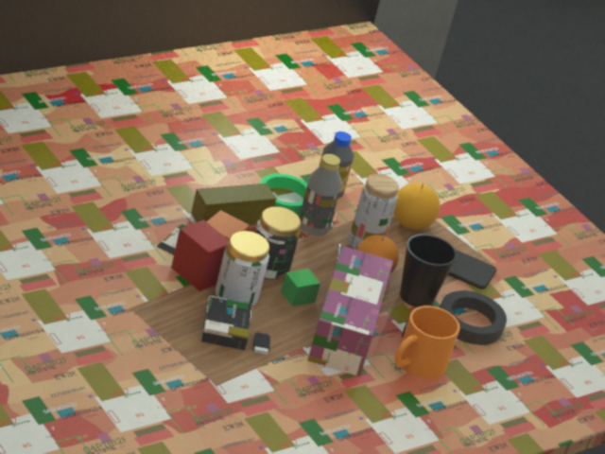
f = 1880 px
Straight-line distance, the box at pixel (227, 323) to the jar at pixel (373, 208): 1.2 feet.
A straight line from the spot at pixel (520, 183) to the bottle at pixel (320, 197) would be 1.6 feet long.
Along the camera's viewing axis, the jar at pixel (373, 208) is 10.2 feet out.
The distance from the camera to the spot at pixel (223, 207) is 10.2 feet.
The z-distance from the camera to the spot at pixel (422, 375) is 9.6 feet.
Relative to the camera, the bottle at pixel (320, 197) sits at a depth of 10.3 feet.
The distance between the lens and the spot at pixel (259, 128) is 11.2 feet.
